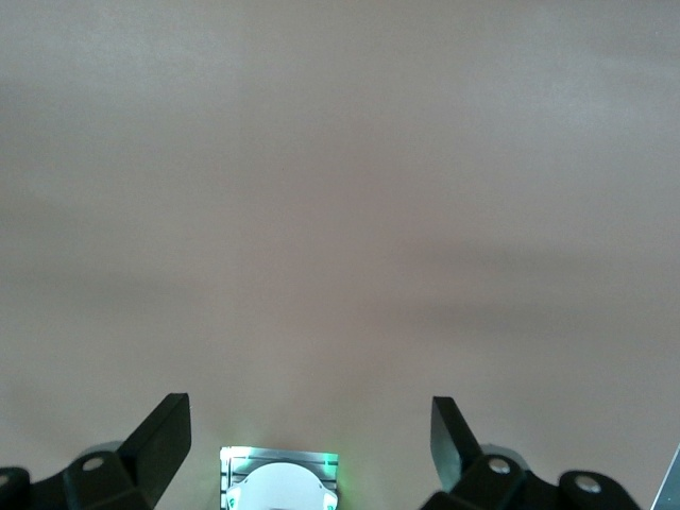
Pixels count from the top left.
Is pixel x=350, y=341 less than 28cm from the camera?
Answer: No
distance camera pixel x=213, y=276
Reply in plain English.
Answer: Maybe 58.5cm.
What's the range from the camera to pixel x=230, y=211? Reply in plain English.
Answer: That's 55.8cm.
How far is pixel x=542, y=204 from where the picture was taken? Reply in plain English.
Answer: 56.7cm from the camera.
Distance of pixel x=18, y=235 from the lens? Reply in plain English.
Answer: Maybe 56.0cm.
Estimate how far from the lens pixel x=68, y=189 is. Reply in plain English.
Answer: The depth is 54.5cm.
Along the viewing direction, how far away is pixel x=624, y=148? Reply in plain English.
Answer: 54.8cm or so.
